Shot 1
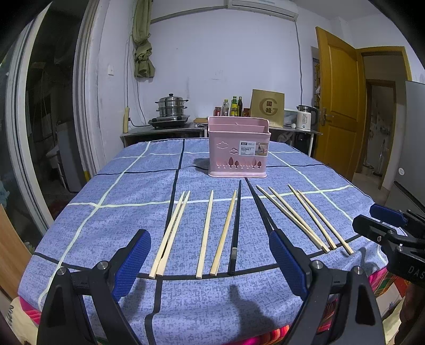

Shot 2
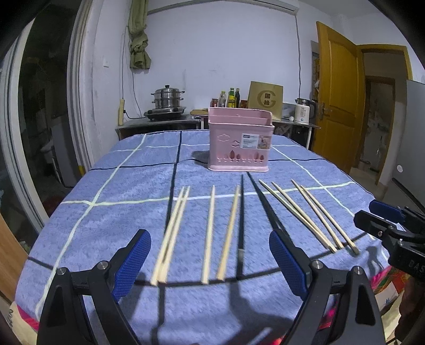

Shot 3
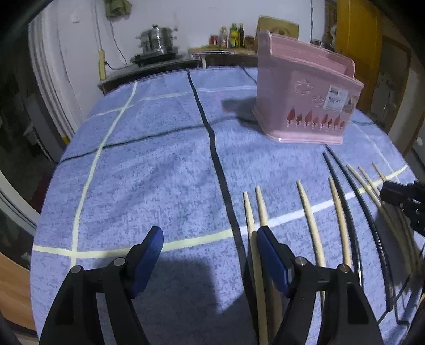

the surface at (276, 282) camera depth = 3 inches
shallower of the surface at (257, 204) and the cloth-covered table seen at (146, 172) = the surface at (257, 204)
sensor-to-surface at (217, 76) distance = 15 inches
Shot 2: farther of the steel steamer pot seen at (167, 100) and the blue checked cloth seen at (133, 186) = the steel steamer pot
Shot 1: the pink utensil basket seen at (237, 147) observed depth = 14 inches
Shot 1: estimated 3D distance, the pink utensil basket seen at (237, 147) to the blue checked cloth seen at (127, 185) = 11 inches
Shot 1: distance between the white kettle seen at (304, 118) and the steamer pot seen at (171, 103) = 47 inches
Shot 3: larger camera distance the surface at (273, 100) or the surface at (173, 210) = the surface at (273, 100)
